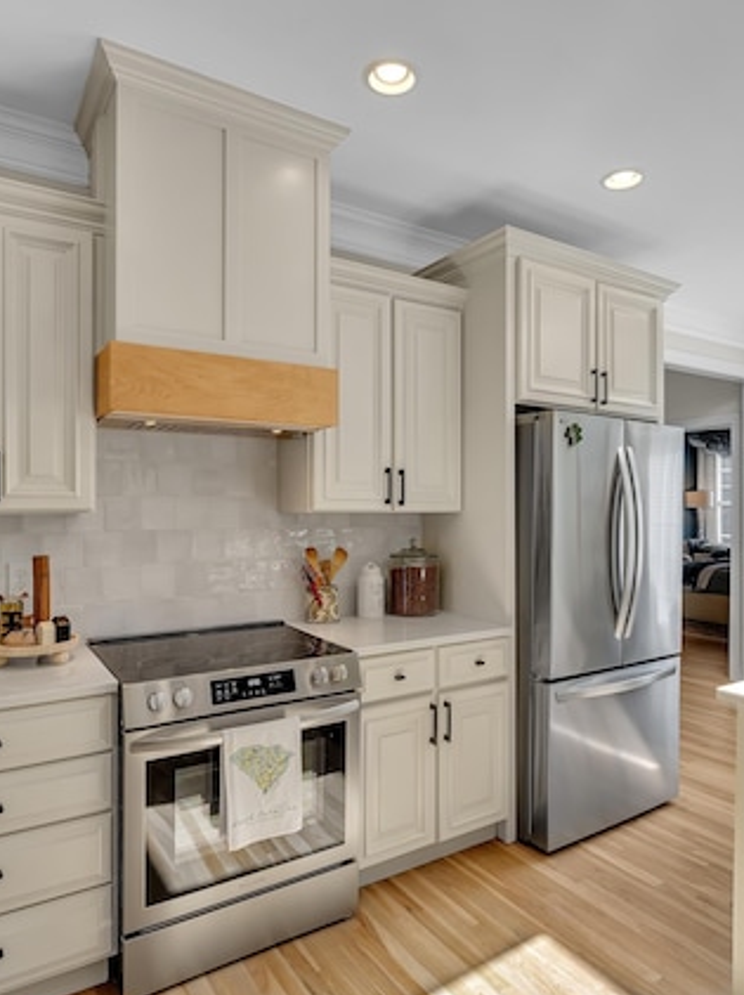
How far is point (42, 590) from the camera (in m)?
2.232
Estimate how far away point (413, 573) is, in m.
3.006
